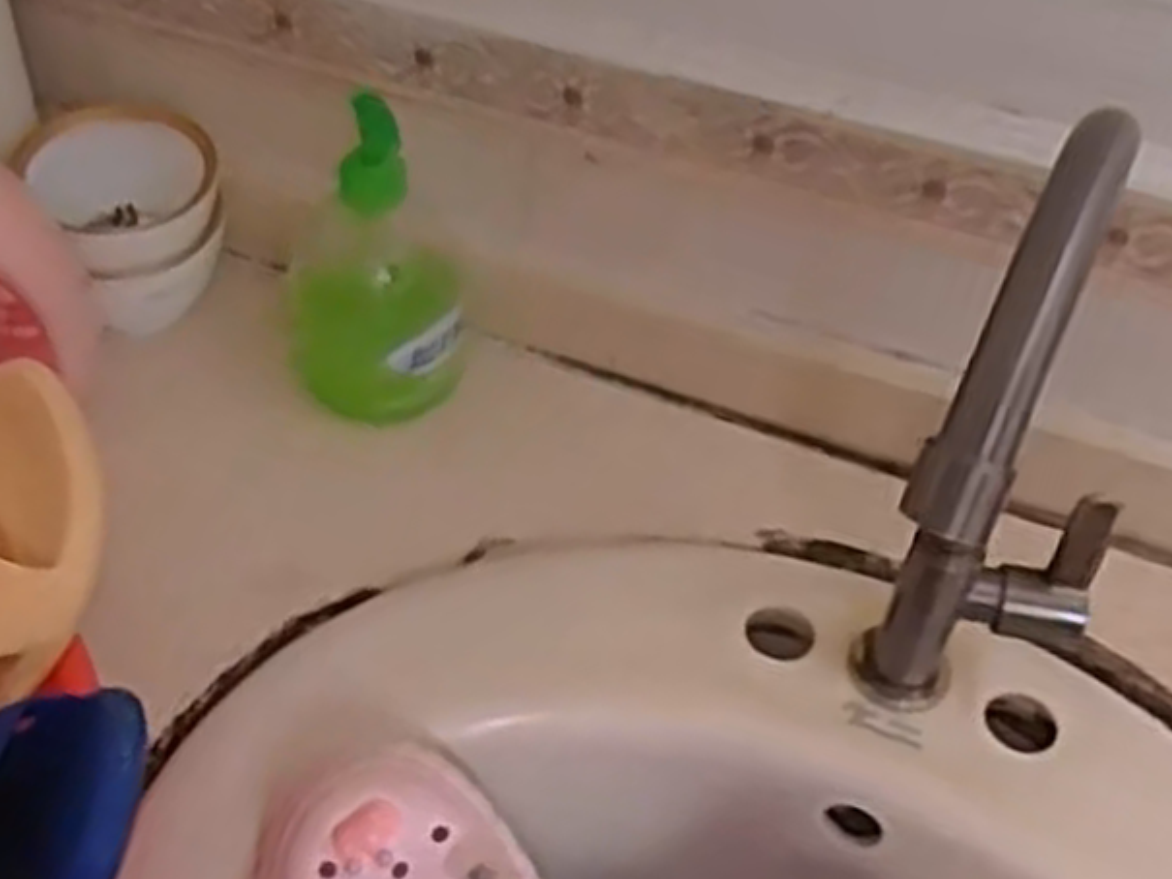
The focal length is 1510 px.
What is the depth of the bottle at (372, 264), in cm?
71.1
